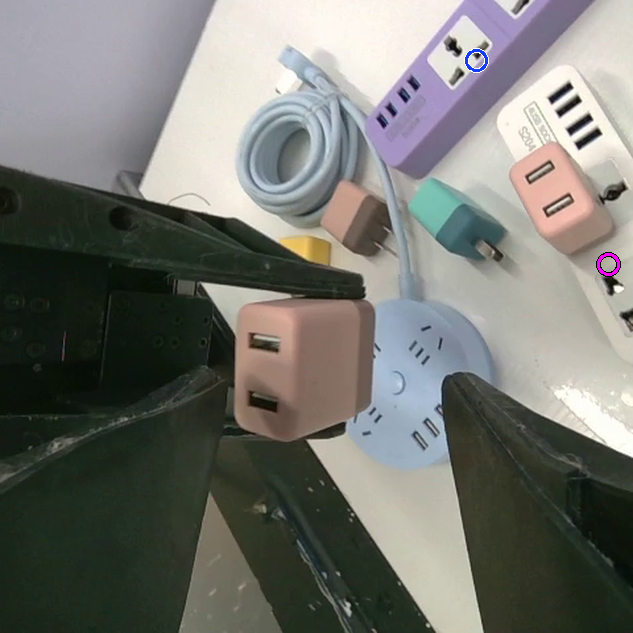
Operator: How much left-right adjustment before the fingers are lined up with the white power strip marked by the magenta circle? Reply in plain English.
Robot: About 13.1 centimeters to the right, I think.
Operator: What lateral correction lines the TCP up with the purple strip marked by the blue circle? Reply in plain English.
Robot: Should be 8.2 centimeters to the right.
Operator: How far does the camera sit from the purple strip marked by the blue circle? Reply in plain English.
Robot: Looks like 30.3 centimeters.
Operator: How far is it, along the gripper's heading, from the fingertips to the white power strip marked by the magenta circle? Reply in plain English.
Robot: 9.6 centimeters along the approach axis.
